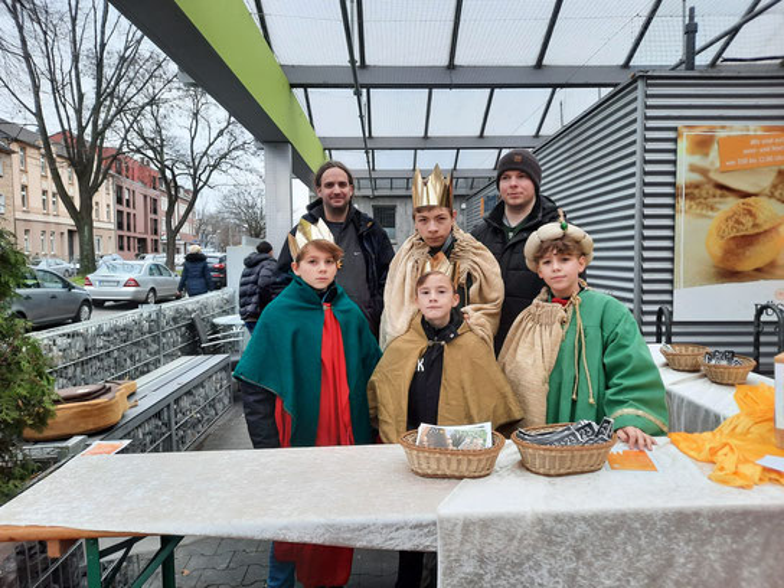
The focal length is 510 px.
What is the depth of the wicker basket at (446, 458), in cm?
168.7
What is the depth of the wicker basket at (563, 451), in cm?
168.8
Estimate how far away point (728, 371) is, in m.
3.117
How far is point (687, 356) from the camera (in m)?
3.494
